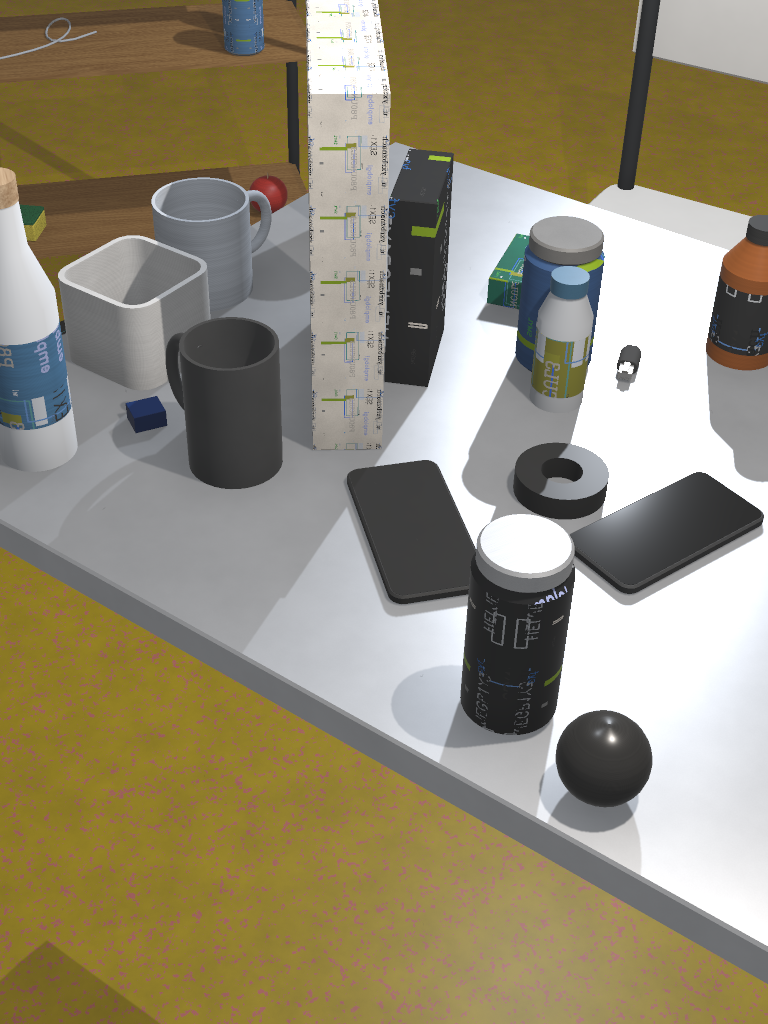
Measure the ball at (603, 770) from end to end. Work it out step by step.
Real span ≈ 5.5 cm
Edge pixels: (603, 710), (603, 806)
Apparent span = 806 - 710 = 96 px
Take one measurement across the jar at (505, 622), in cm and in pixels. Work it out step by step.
Real span ≈ 6.0 cm
Edge pixels: (467, 617), (567, 631)
Apparent span = sqrt((567 - 467)^2 + (631 - 617)^2) = 101 px
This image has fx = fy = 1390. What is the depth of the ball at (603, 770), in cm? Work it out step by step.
Distance from the camera = focal length * real span / apparent span = 1390 * 5.5 / 96 = 79.6 cm
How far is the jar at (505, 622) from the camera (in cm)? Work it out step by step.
Distance from the camera = focal length * real span / apparent span = 1390 * 6.0 / 101 = 82.6 cm
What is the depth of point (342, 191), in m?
0.960
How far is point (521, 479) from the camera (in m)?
1.045
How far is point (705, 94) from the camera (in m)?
3.816
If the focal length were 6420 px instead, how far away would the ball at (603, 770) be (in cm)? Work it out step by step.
Distance from the camera = focal length * real span / apparent span = 6420 * 5.5 / 96 = 367.8 cm
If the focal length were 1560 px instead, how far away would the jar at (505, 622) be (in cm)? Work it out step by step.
Distance from the camera = focal length * real span / apparent span = 1560 * 6.0 / 101 = 92.7 cm
